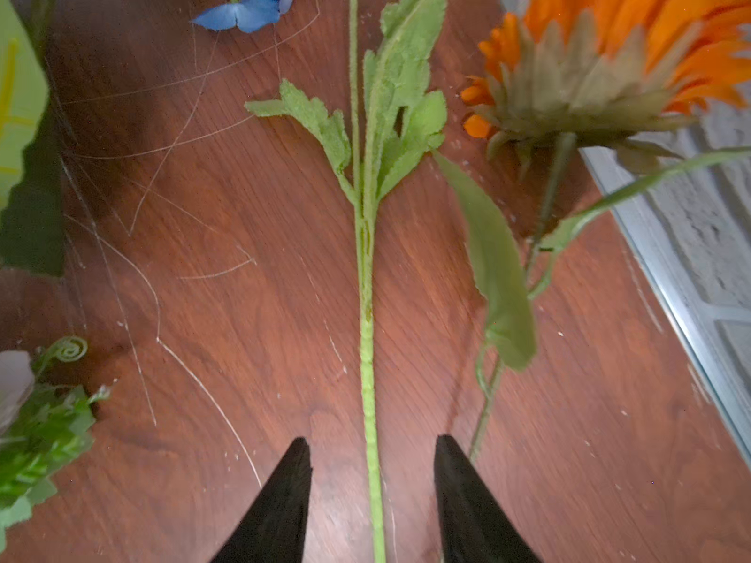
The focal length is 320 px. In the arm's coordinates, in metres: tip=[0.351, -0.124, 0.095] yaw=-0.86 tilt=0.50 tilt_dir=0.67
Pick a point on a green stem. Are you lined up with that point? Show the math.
Green stem: at (367, 340)
Spot straight below the gripper: (375, 379)
Error right in the image ≈ -0.004 m
Error up in the image ≈ 0.020 m
Image right, in the arm's axes = (cos(yaw), sin(yaw)) = (cos(-0.86), sin(-0.86)) = (0.652, -0.758)
Image up, in the arm's axes = (-sin(yaw), cos(yaw)) = (0.758, 0.652)
Move = error right * image right + error up * image up = -0.004 * (0.652, -0.758) + 0.020 * (0.758, 0.652) = (0.013, 0.016) m
Goal = tip + move = (0.351, -0.124) + (0.013, 0.016) = (0.364, -0.108) m
Distance to move = sqrt(0.013^2 + 0.016^2) = 0.021 m
Lined up (within 0.02 m)? 0.021 >= 0.02, so no
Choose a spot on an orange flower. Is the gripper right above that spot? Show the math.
Orange flower: at (623, 72)
Spot straight below the gripper: (375, 379)
Error right in the image ≈ 0.085 m
Error up in the image ≈ 0.119 m
Image right, in the arm's axes = (cos(yaw), sin(yaw)) = (cos(-0.86), sin(-0.86)) = (0.652, -0.758)
Image up, in the arm's axes = (-sin(yaw), cos(yaw)) = (0.758, 0.652)
Move = error right * image right + error up * image up = 0.085 * (0.652, -0.758) + 0.119 * (0.758, 0.652) = (0.146, 0.013) m
Goal = tip + move = (0.351, -0.124) + (0.146, 0.013) = (0.497, -0.111) m
Distance to move = sqrt(0.146^2 + 0.013^2) = 0.147 m
Lined up (within 0.02 m)? 0.147 >= 0.02, so no
